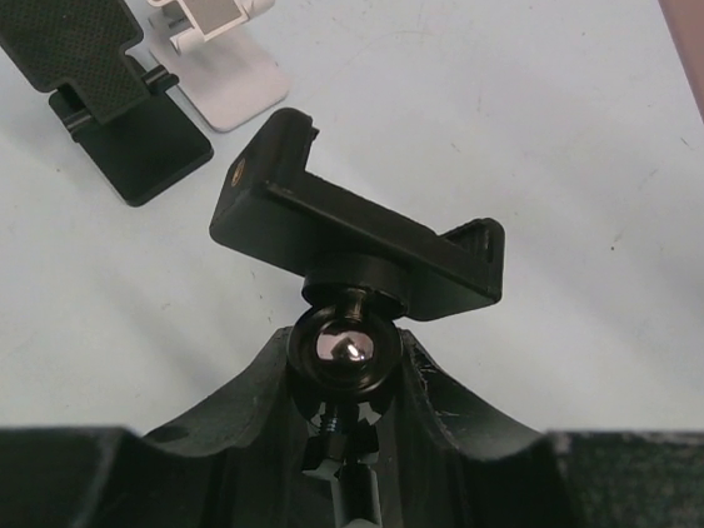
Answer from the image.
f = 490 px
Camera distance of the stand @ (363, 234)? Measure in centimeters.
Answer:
About 11.2 centimeters.
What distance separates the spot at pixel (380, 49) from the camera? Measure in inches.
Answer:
About 15.2 inches.
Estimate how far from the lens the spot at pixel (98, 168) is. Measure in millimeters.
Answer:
About 340 millimeters.
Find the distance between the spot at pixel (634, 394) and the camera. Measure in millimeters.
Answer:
About 294 millimeters.
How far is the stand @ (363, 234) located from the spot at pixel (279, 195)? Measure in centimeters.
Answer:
About 2.1 centimeters.
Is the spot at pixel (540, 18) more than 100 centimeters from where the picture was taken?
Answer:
Nope.
